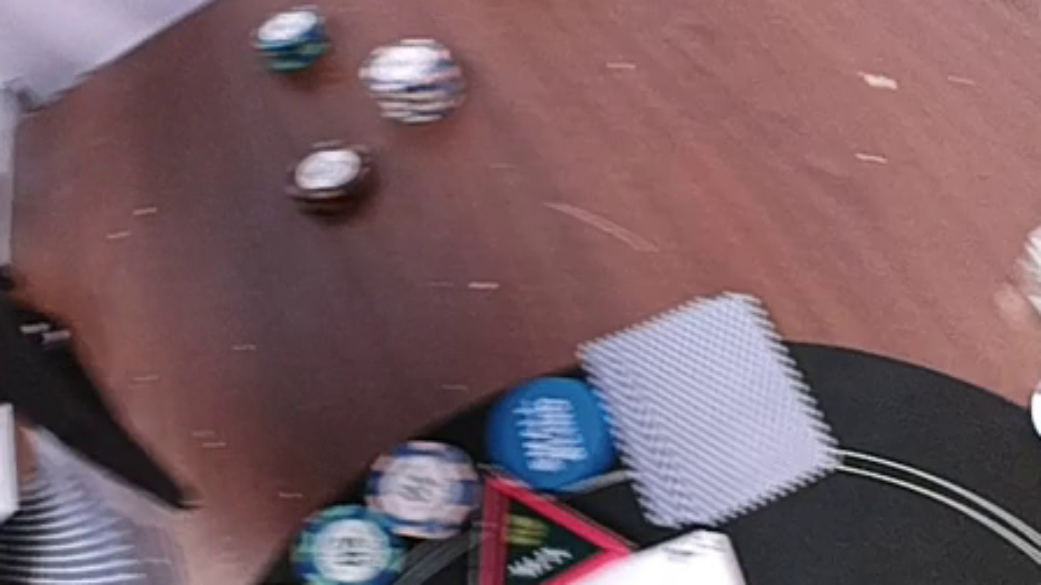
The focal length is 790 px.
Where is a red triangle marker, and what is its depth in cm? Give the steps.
Location: (539, 544)
Edge pixels: (480, 550), (612, 559)
Size in the image = √((612 − 480)² + (559 − 550)²) = 132 px
Real size ≈ 5.3 cm
Depth = focal length × real size / size in the image = 790 × 5.3 / 132 = 31.7 cm
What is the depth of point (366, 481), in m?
0.340
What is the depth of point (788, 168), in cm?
35.1
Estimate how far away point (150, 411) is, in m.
0.389
